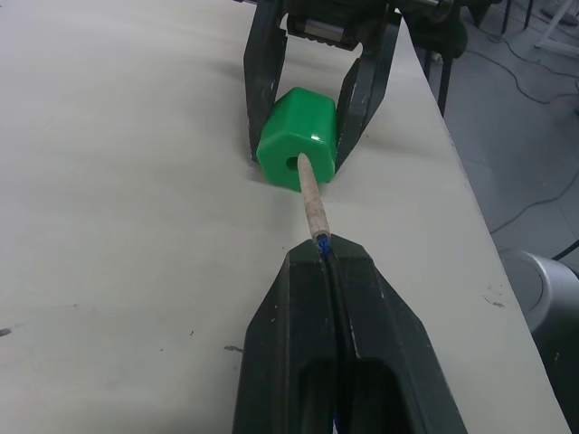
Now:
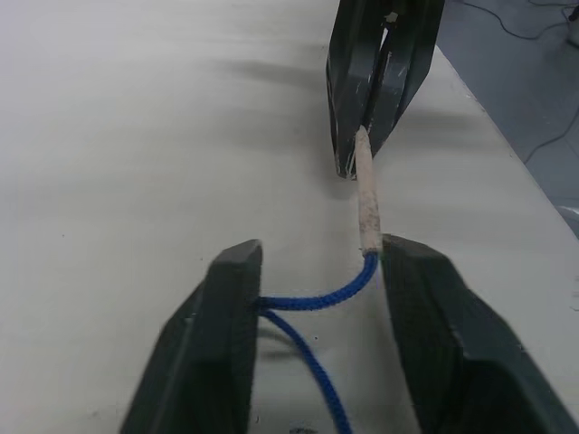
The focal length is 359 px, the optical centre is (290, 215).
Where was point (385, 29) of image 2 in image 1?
moved
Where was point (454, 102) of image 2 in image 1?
[428, 135]
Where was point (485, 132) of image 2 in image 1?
[447, 164]
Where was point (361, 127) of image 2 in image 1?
moved
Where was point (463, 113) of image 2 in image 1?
[433, 145]
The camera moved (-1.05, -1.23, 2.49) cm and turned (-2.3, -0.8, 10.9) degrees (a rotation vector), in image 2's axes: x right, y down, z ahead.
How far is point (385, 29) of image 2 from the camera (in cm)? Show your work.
Same point in image 1: it moved, so can't triangulate
Depth by eye ~ 11.7 cm
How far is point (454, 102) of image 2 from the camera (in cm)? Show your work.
Same point in image 1: (428, 135)
Lens distortion: small
With the camera's turn undone = (428, 135) rotated by (2.3, 0.8, -10.9) degrees = (416, 94)
Disparity in x = 416 - 454 = -38 px
Pixels from centre = 416 - 290 = 126 px
Depth = (focal length * move right - pixels from centre * move ahead) / disparity = (359 * (-1.05) - 126 * 2.49) / (-38) = (-376.95 - 313.74) / (-38) = -690.69 / (-38) = 18.2 cm
